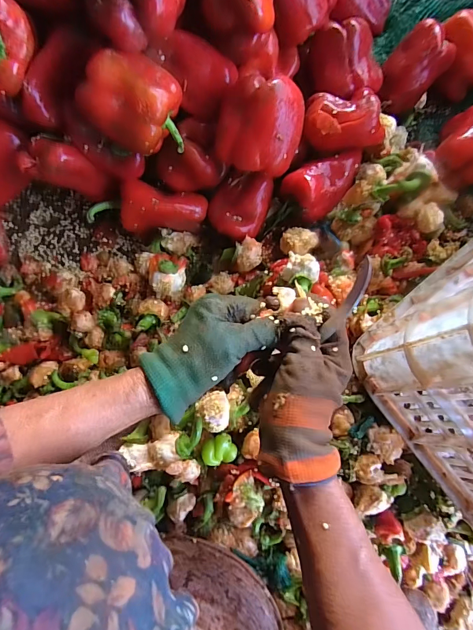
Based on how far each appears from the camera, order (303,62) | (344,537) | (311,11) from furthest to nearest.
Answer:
(303,62) > (311,11) > (344,537)

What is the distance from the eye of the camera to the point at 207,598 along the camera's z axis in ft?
1.11

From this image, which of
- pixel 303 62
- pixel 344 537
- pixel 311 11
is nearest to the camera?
pixel 344 537

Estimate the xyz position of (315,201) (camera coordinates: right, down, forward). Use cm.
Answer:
(9.7, -14.0, 44.2)

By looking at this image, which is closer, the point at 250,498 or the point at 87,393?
the point at 87,393

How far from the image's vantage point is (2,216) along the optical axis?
0.48 metres

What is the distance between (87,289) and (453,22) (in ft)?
1.88

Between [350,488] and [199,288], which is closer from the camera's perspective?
[350,488]

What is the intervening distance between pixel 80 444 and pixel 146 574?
143 millimetres

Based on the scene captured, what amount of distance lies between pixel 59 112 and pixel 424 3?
18.28 inches

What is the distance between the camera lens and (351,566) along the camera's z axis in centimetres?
24.5

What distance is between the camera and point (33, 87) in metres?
0.37

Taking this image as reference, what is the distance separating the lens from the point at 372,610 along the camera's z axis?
9.13 inches

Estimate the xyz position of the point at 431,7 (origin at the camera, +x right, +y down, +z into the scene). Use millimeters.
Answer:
(244, -385, 450)

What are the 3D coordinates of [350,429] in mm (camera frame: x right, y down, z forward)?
(128, 129, 403)

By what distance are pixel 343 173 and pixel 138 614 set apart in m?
0.45

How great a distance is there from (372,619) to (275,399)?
0.15 meters

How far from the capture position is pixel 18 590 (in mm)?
107

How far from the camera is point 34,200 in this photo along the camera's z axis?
490 millimetres

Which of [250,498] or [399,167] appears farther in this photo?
[399,167]

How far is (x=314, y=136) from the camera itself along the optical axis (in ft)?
1.39

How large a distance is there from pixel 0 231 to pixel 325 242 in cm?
43.2

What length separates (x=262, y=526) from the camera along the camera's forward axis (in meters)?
0.42
